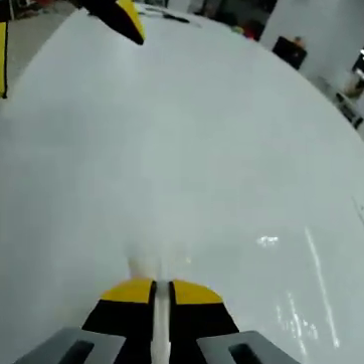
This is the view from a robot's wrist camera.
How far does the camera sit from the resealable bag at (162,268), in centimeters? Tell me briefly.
15.2 cm from the camera.
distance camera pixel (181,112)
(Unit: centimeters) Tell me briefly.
The camera is 28.6 cm from pixel (181,112).
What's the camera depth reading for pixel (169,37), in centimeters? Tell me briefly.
Around 54.6 cm.
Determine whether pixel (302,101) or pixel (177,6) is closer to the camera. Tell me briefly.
Pixel (302,101) is closer to the camera.
